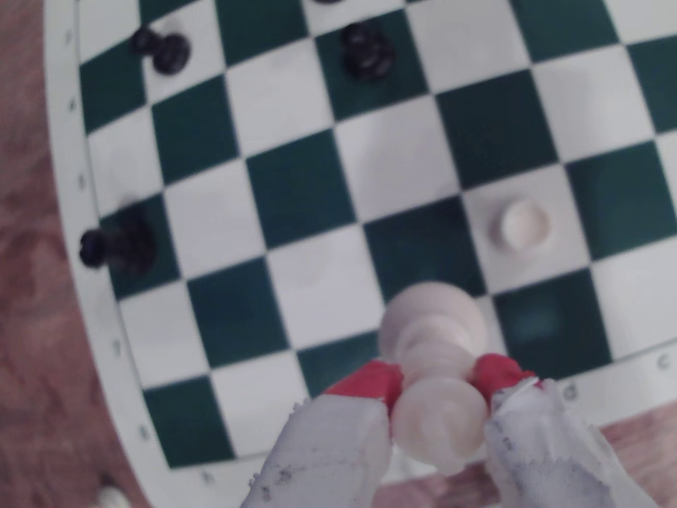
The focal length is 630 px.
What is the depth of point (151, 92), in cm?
22.3
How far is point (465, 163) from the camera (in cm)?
21.0
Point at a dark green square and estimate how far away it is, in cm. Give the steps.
Position in the image: (499, 137)
Endpoints: (449, 142), (544, 114)
Span in the image = sqrt((544 - 449)**2 + (142 - 114)**2) = 99 px
Real span ~ 3.4 cm
Distance from the camera = focal length * real span / span in the image = 630 * 3.4 / 99 = 21.6 cm
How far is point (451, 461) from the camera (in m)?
0.101
